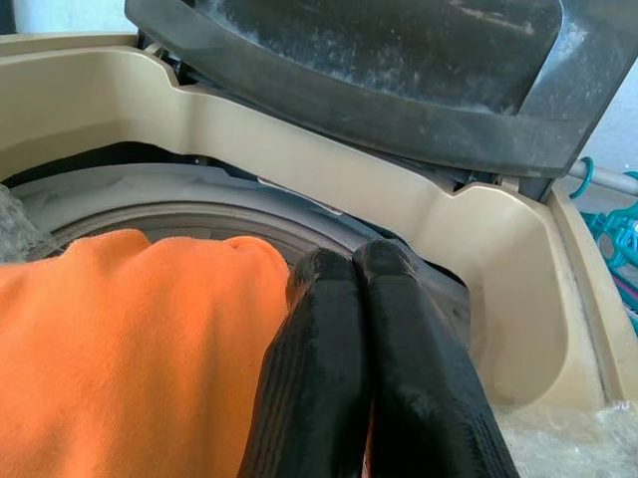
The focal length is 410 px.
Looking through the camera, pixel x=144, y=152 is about 18 inches away.
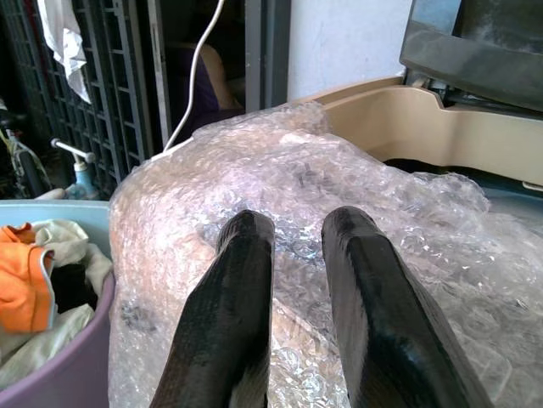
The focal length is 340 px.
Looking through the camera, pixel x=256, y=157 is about 9 inches away.
